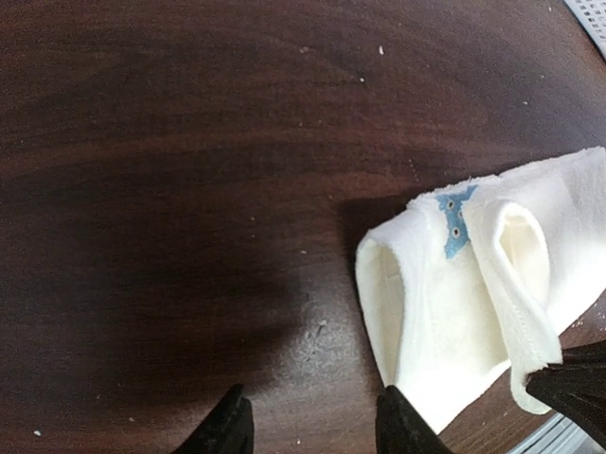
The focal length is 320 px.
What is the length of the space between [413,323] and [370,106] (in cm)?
9.5

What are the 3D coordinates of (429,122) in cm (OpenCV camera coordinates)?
(5.8, -5.6, 14.2)

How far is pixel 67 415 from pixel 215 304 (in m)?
0.086

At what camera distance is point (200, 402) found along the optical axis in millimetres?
113

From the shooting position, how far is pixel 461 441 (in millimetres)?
172

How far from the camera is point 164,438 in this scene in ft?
0.353

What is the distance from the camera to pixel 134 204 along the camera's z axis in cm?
10.1

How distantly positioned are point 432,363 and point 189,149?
0.145m

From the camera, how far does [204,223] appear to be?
0.362ft

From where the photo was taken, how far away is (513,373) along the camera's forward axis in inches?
4.76

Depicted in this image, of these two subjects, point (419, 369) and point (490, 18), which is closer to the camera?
point (419, 369)

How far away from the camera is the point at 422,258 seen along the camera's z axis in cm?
12.2

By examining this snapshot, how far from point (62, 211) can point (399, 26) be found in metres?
0.171

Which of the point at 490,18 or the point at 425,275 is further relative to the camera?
the point at 490,18

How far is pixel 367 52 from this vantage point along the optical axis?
12.9cm

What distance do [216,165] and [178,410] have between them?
0.099 m

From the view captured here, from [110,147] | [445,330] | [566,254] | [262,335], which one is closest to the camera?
[110,147]

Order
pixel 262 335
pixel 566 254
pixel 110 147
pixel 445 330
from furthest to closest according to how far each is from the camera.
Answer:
pixel 566 254 → pixel 445 330 → pixel 262 335 → pixel 110 147

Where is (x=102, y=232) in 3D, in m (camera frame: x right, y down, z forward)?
(-0.074, -0.002, 0.097)

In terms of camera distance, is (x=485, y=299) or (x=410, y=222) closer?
(x=410, y=222)

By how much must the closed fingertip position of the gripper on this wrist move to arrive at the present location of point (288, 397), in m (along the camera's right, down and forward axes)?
(-0.011, 0.017, 0.033)

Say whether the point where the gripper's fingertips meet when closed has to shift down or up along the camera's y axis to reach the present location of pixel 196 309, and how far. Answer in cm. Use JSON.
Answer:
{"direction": "up", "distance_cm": 2.6}

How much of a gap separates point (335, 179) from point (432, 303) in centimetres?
7.2

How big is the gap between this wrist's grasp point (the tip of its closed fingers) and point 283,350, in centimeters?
3.4

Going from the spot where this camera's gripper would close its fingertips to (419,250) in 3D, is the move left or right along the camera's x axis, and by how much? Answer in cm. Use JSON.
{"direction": "right", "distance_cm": 4.1}

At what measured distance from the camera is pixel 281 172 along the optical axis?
0.119m

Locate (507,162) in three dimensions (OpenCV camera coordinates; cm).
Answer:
(11.9, -4.5, 16.5)
